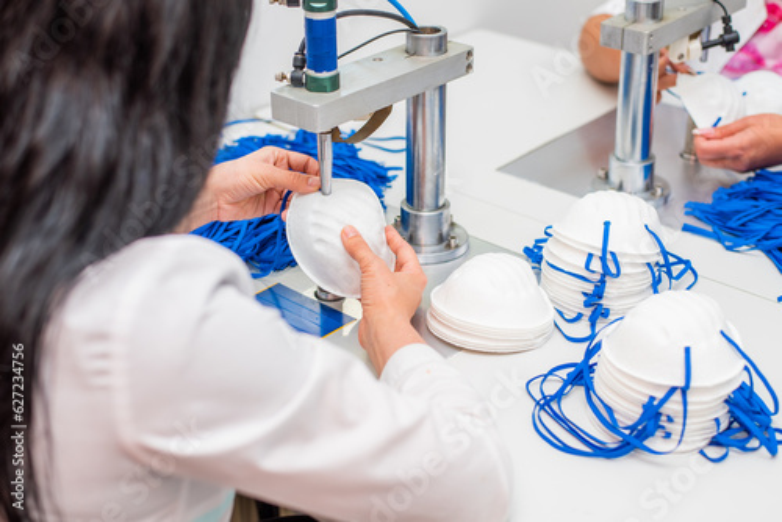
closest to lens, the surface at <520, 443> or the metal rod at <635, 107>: the surface at <520, 443>
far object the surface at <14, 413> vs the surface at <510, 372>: the surface at <510, 372>
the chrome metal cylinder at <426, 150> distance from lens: 1.7 m
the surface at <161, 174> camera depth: 1.2 m
